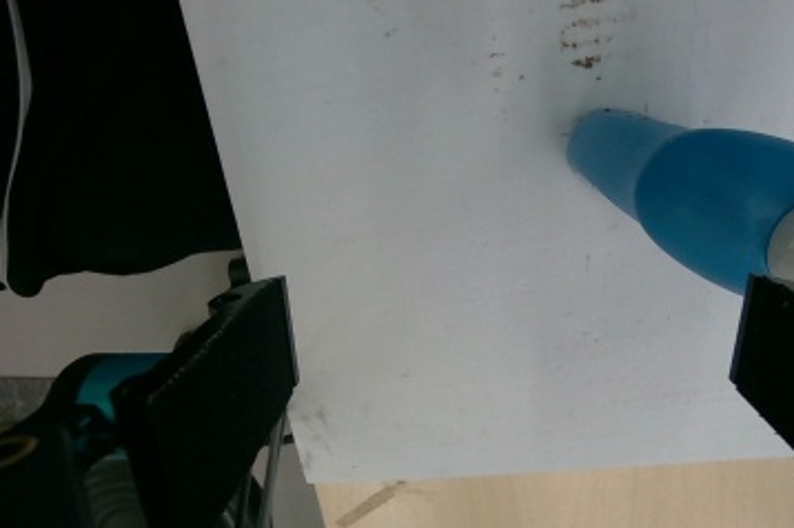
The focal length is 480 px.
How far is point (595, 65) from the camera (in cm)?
29.1
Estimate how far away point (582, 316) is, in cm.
34.9
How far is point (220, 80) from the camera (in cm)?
30.0
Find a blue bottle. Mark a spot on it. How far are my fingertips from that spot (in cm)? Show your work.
Where the fingertips would meet: at (499, 293), depth: about 11.2 cm
Blue bottle: at (708, 183), depth: about 15.3 cm
Ahead = object depth - fingertip depth = 15.3 - 11.2 = 4.1 cm
Right of the fingertips: about 7.0 cm
Down from the fingertips: about -3.3 cm
Distance = sqrt(ahead^2 + right^2 + down^2) = sqrt(4.1^2 + 7.0^2 + (-3.3)^2) = 8.8 cm
